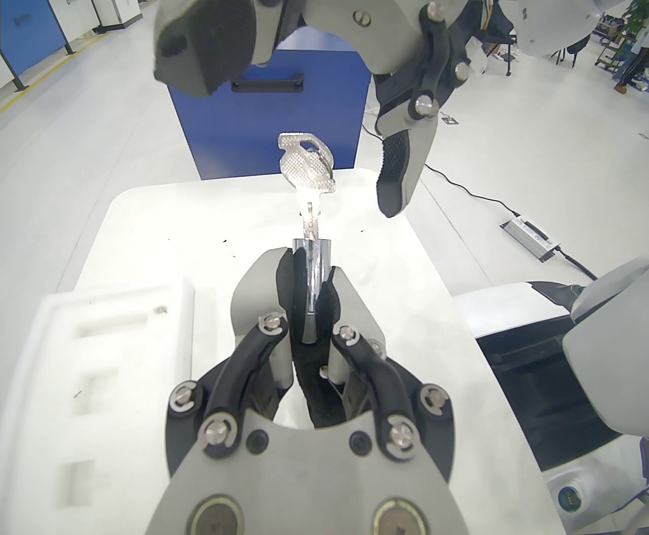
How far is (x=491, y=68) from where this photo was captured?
3.152 meters

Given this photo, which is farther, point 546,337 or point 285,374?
point 546,337

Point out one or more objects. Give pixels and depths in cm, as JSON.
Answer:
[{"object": "silver lock cylinder", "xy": [317, 250], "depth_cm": 11.6}, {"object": "key", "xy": [307, 164], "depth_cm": 12.2}]

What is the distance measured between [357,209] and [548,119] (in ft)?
10.659

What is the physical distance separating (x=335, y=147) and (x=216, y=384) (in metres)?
0.603

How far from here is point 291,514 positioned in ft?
0.151

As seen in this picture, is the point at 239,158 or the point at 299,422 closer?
the point at 299,422

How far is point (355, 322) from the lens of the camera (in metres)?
0.092

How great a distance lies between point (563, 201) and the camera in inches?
59.19

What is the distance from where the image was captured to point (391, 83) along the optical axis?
0.405 ft

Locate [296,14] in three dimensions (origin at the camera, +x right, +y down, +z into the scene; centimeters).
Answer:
(-0.6, -12.1, 10.6)

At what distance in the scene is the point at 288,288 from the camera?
10.9 cm

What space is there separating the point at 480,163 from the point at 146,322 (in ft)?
7.216

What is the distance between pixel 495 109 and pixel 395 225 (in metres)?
2.950

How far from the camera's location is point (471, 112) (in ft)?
7.328

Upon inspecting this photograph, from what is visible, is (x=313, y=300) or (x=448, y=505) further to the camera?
(x=313, y=300)

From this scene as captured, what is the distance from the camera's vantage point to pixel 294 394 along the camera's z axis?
11.70 inches

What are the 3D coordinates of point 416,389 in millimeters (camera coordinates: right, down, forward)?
(33, 37, 74)
